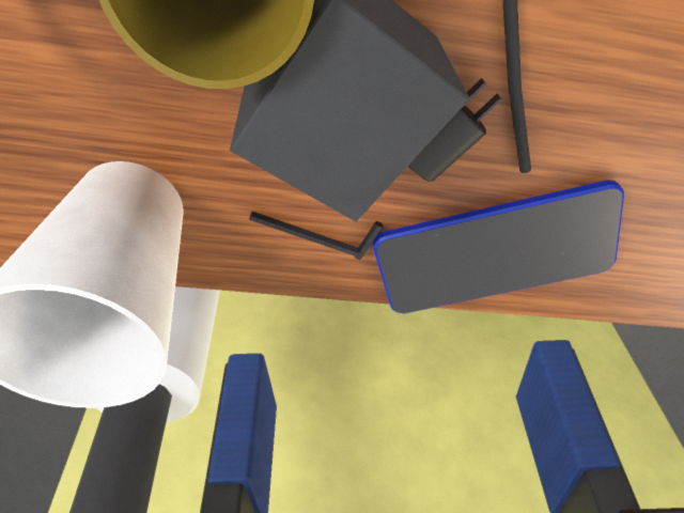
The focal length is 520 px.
### Estimate the camera's range to the phone @ x=501, y=248.
13.4 in.

### The hex key @ x=320, y=237 — depth?
13.1 in.

### Which of the two, the charger @ x=453, y=138 or the cup @ x=104, y=263, is further from the camera?
The charger.

### Camera distance of the box @ x=350, y=104?
7.9 in.

### quick q: point x=677, y=336 farther from cam than point x=167, y=107?
Yes.

### Report the depth value at point x=159, y=90.
10.6 in.

